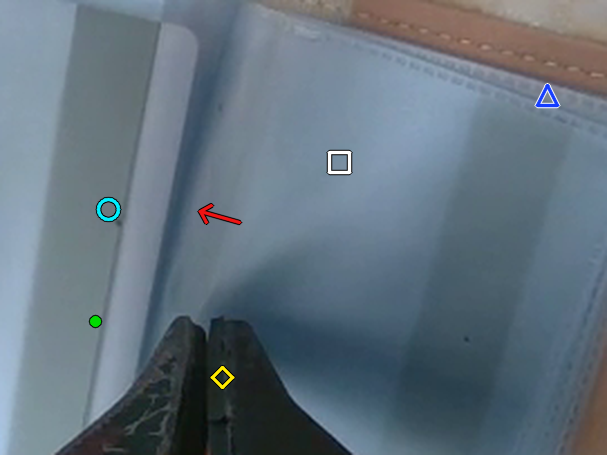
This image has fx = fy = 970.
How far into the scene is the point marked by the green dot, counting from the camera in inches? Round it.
6

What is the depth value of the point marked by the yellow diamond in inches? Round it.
5

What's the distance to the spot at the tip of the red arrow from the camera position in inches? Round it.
6

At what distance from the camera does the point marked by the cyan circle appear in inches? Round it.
6

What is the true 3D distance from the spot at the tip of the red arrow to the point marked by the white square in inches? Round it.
1

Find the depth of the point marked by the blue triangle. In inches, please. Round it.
5

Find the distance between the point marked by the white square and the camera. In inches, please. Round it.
6

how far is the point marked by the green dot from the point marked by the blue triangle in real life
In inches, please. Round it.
3

